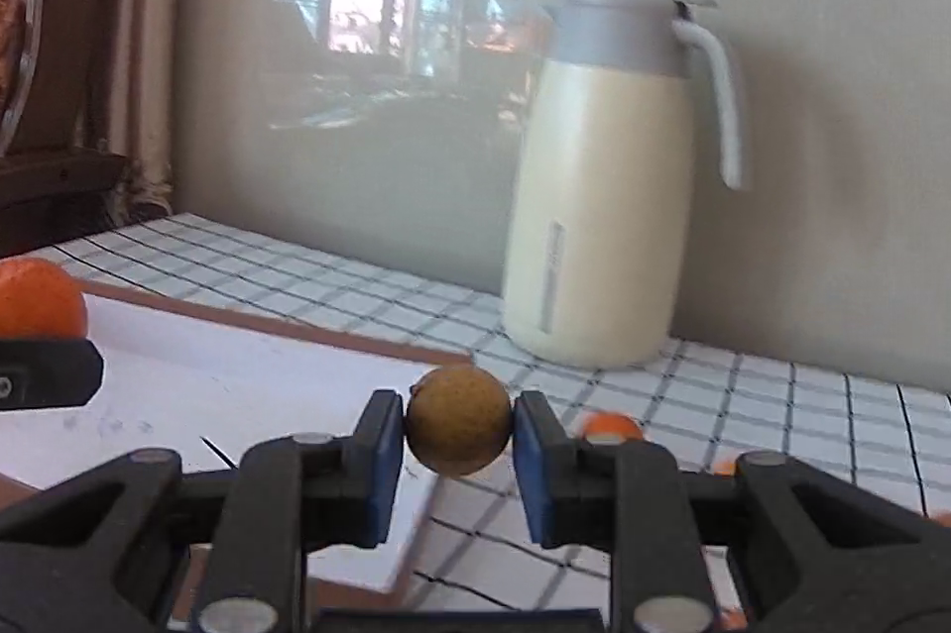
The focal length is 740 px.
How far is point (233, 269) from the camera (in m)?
0.68
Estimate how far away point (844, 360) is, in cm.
57.6
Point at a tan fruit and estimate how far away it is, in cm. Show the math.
Location: (456, 420)
Edges: (459, 366), (459, 475)
Apparent size = 475 - 366 = 109 px
Actual size ~ 2.1 cm
Distance = focal length * actual size / apparent size = 740 * 2.1 / 109 = 14.3 cm
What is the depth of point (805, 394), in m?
0.52
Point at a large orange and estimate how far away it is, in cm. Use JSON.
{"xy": [16, 295], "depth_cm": 17.4}
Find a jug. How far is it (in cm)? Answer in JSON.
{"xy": [600, 219], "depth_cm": 51.0}
